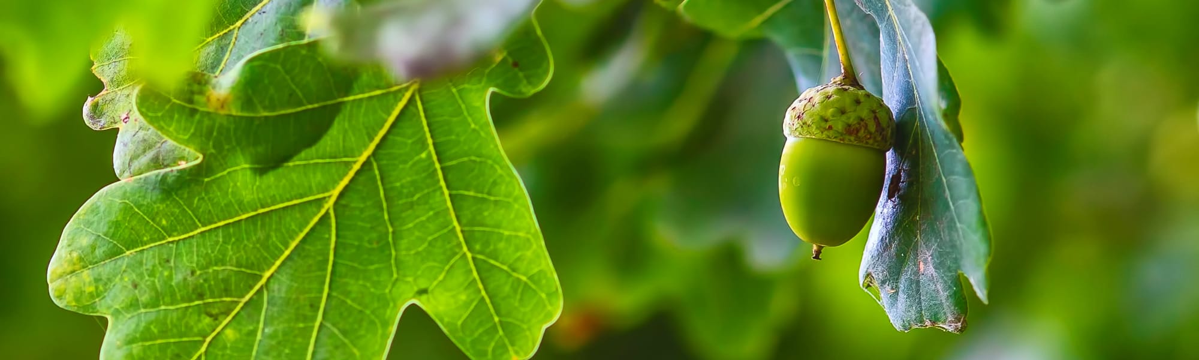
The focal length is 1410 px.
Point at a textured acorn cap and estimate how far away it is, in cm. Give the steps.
Pixel: (840, 116)
Edge pixels: (786, 109), (894, 122)
Apparent size = √((894 − 786)² + (122 − 109)²) = 109 px
True size ≈ 1.7 cm
Depth = focal length × true size ÷ apparent size = 1410 × 1.7 ÷ 109 = 22.0 cm
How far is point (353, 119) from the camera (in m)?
0.244
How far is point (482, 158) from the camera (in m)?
0.254
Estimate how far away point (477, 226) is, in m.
0.254
